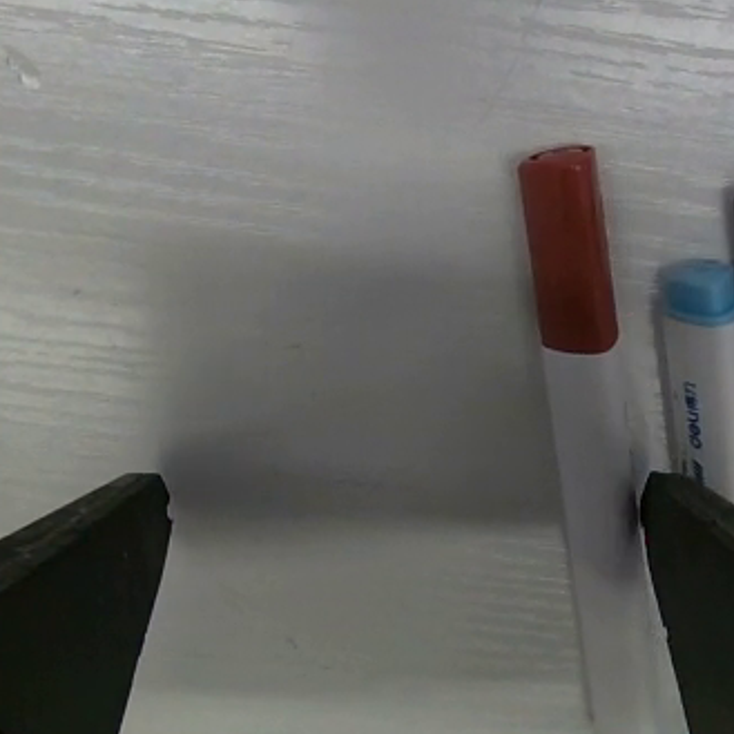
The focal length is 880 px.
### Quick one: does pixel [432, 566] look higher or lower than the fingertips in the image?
Lower.

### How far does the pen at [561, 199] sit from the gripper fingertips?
Approx. 5.5 centimeters.

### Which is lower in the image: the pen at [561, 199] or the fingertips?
The fingertips.

